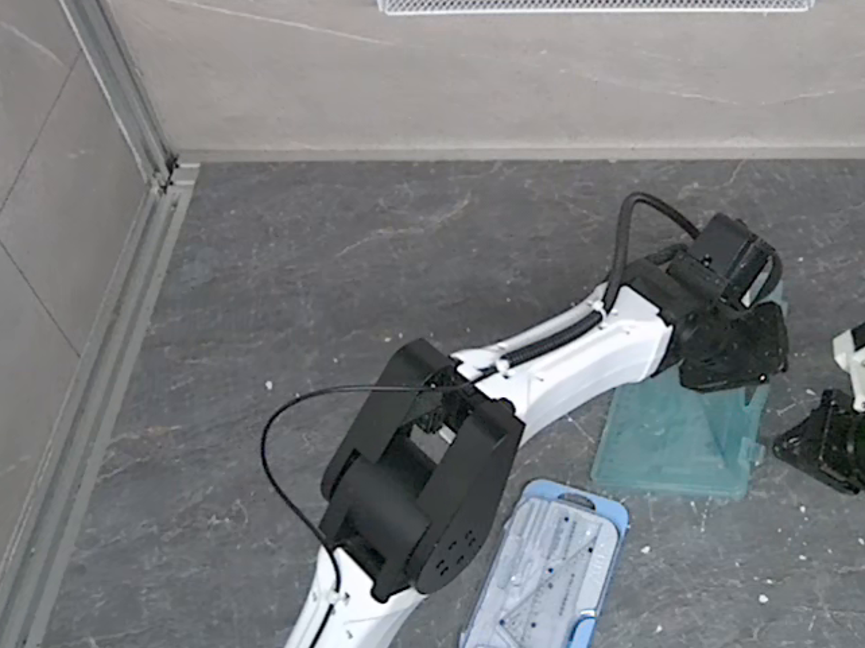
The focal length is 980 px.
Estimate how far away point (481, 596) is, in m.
0.864
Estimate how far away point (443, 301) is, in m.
1.097
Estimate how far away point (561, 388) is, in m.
0.622
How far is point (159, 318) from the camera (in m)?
1.086
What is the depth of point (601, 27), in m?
1.127
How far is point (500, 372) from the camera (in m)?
0.602
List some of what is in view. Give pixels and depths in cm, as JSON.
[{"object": "blue transparent geometry set case", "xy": [526, 636], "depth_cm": 84.3}]
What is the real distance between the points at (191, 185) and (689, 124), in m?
0.627
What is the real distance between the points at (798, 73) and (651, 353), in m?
0.586
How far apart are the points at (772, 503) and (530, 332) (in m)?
0.407
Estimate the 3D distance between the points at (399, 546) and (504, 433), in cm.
9.4
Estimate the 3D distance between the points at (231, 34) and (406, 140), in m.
0.246
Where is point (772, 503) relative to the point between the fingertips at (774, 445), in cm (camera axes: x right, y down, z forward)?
0.8, 6.5, 4.7
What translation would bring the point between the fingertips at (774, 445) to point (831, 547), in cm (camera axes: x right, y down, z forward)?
5.8, 9.9, 2.1
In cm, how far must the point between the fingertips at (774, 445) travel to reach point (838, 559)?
12.5
